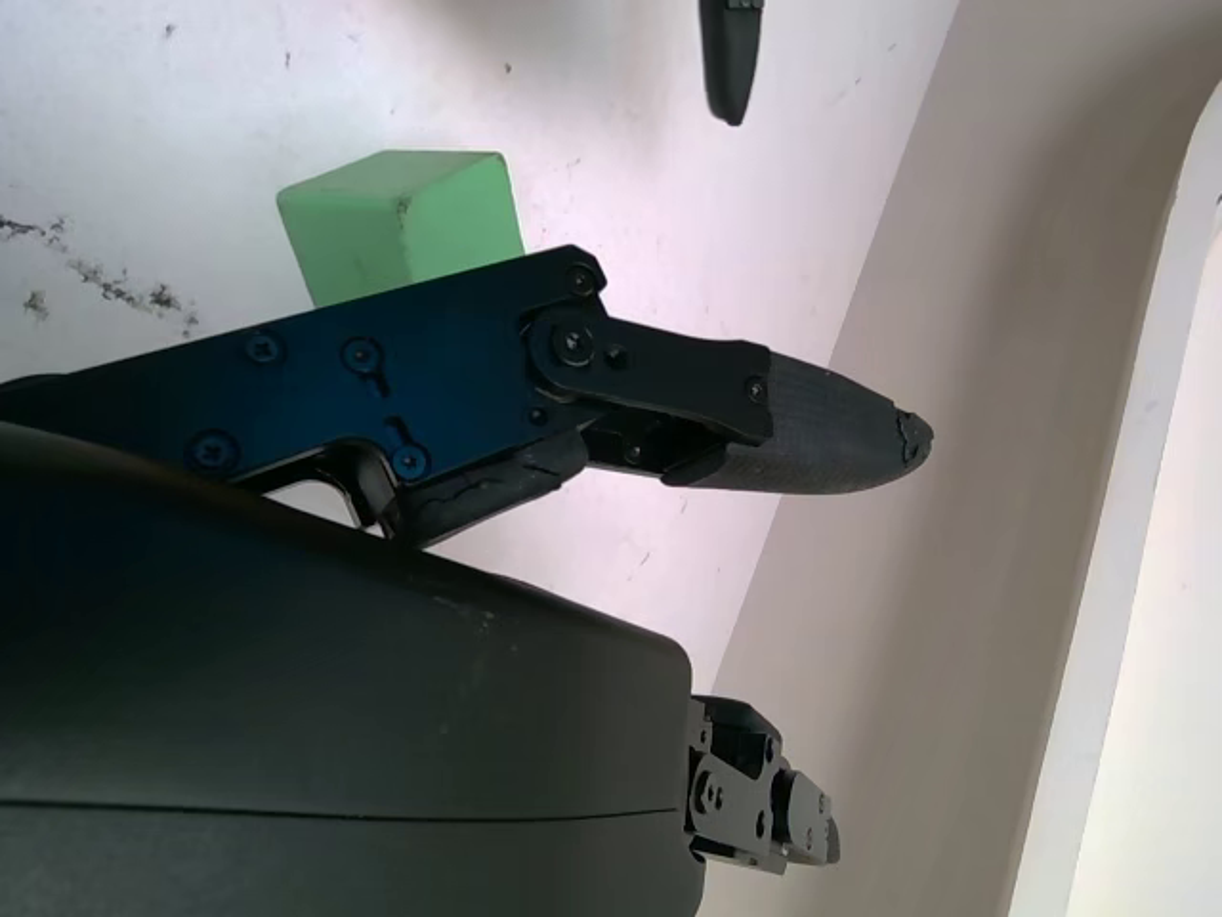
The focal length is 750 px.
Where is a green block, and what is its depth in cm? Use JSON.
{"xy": [392, 220], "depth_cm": 19.5}
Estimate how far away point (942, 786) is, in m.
0.700
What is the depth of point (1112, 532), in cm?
64.5
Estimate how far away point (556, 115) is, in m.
0.315
